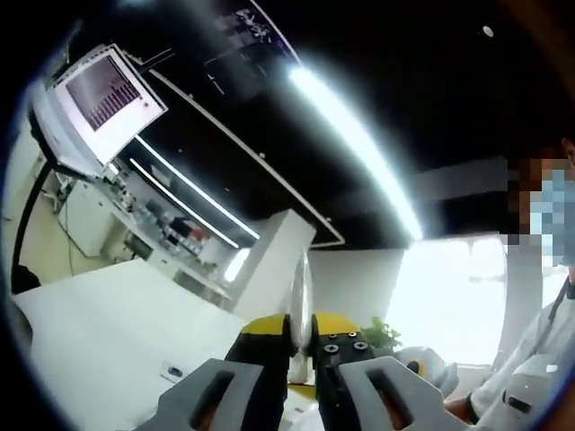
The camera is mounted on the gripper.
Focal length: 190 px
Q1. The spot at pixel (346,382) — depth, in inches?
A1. The depth is 1.9 inches.

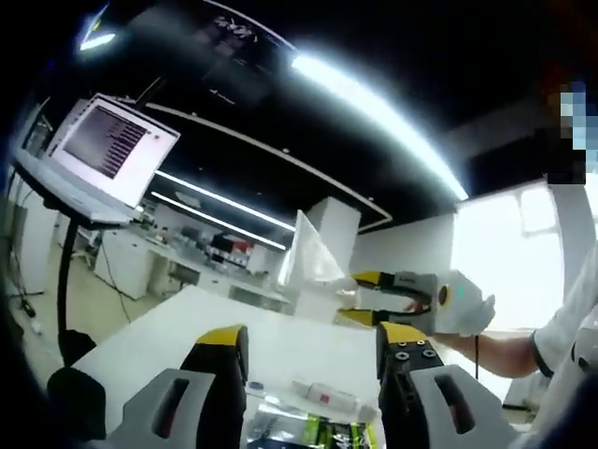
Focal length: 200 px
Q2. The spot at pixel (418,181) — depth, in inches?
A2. The depth is 96.3 inches.

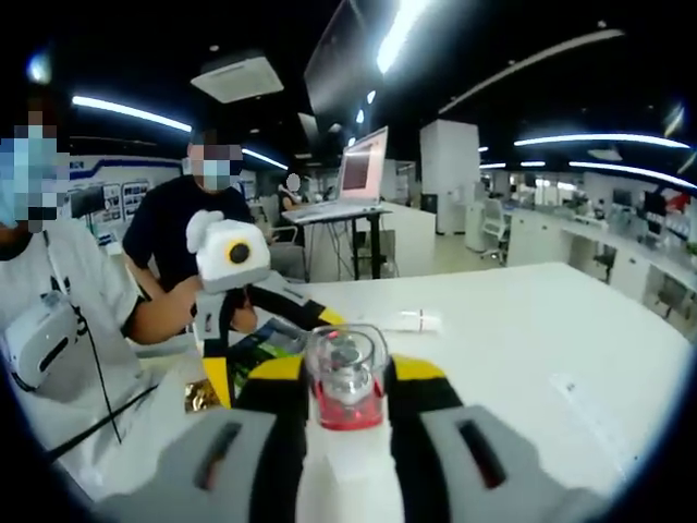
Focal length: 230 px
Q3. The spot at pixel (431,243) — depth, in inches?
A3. The depth is 81.5 inches.

